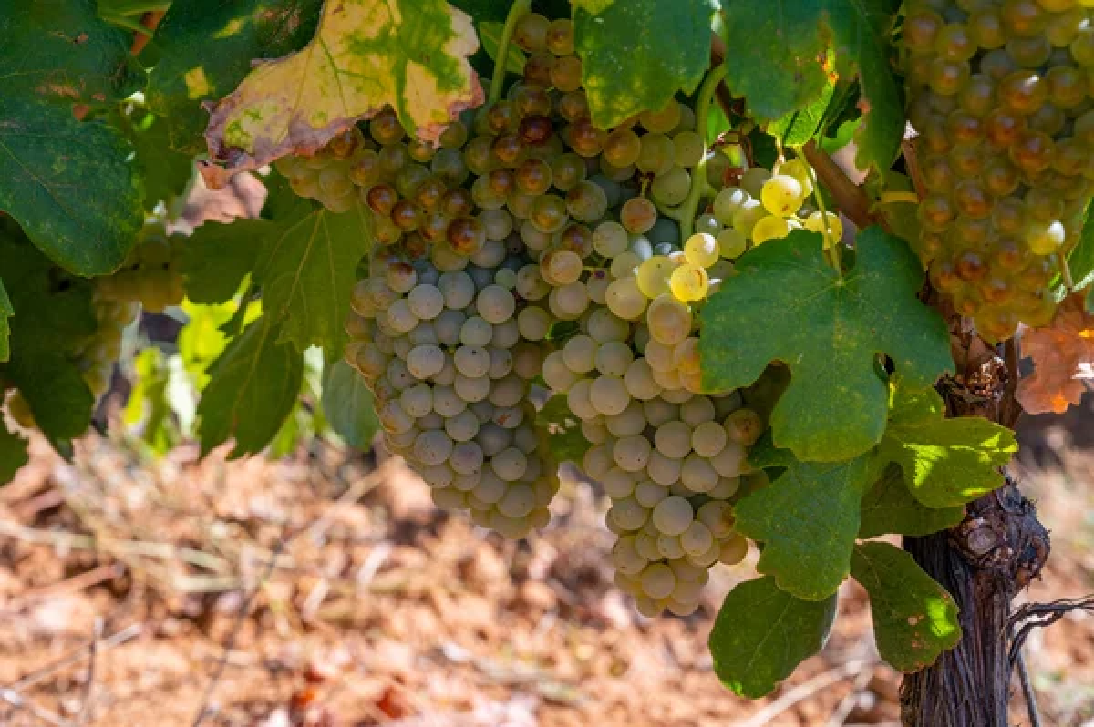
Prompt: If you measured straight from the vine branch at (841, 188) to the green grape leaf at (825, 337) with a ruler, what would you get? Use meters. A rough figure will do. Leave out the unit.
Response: 0.10

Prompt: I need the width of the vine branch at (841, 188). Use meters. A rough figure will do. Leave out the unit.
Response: 0.01

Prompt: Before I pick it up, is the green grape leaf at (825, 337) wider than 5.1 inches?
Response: no

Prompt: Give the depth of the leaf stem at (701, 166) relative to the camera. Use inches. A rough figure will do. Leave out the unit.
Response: 31

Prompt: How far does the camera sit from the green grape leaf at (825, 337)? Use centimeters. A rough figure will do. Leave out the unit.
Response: 73

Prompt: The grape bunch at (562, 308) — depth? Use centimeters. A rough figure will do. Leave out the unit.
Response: 77

